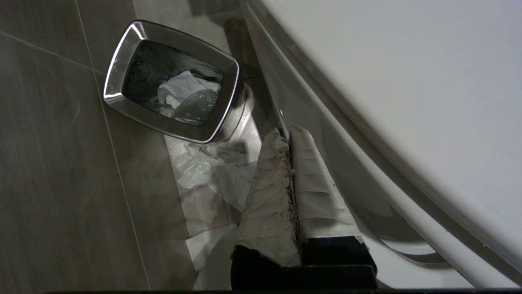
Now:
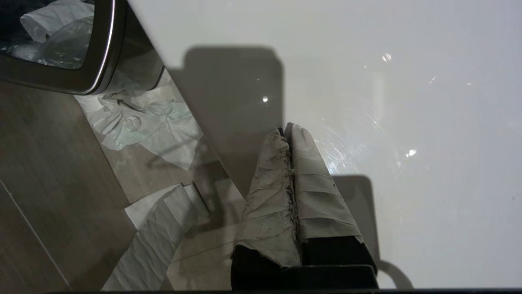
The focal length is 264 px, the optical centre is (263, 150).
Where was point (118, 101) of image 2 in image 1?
[199, 148]
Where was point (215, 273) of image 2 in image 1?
out of view
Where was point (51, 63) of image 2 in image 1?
[183, 121]
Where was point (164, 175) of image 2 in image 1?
[222, 214]
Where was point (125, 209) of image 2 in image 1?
[186, 240]
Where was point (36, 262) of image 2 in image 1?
[139, 270]
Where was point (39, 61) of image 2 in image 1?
[176, 118]
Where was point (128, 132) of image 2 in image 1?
[200, 174]
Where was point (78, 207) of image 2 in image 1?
[161, 232]
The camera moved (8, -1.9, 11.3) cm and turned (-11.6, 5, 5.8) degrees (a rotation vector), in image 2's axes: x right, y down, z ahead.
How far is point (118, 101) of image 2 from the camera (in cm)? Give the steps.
In image 1: (199, 148)
Lens distortion: small
Corrected for the turn = (199, 148) rotated by (11.6, -5, -5.8) degrees = (170, 101)
Shift in x = 170 - 118 = 52 px
Pixels from centre = 170 - 263 = -93 px
Depth = (focal length × move right - pixels from centre × move ahead) / shift = (264 × 8 - (-93) × 11.3) / 52 = (2112 - (-1050.9)) / 52 = 3162.9 / 52 = 60.8 cm
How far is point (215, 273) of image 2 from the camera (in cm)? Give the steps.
In image 1: out of view, so can't triangulate
Depth by eye ≈ 76.6 cm
